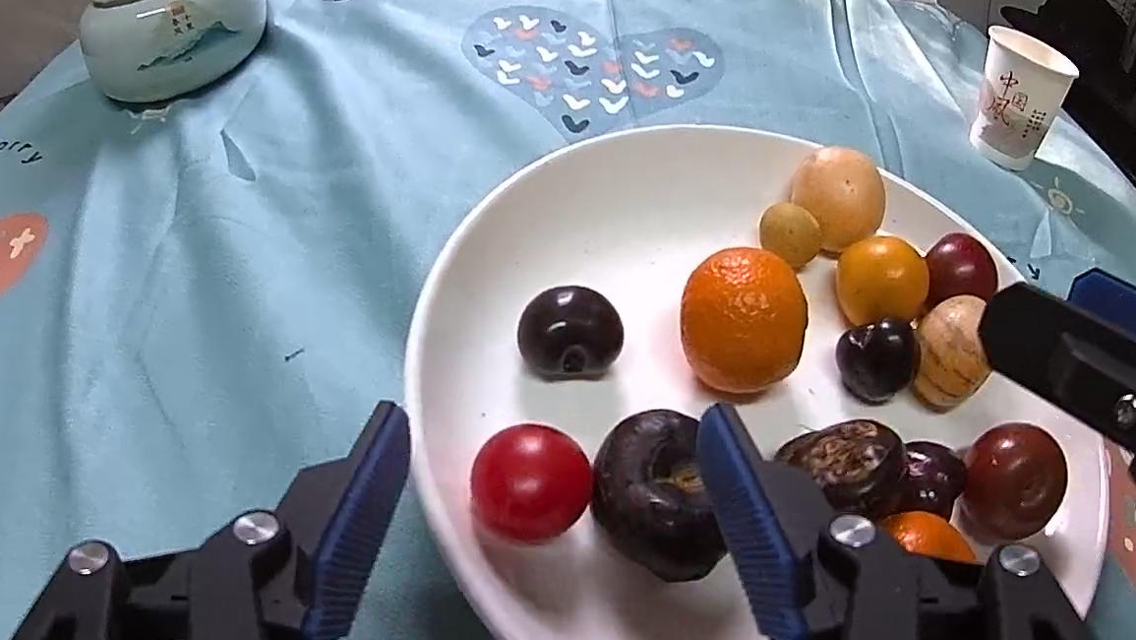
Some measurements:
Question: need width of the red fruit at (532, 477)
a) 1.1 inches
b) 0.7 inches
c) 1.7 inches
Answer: a

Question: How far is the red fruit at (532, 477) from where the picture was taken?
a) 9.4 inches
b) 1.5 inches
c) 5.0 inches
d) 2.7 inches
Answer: c

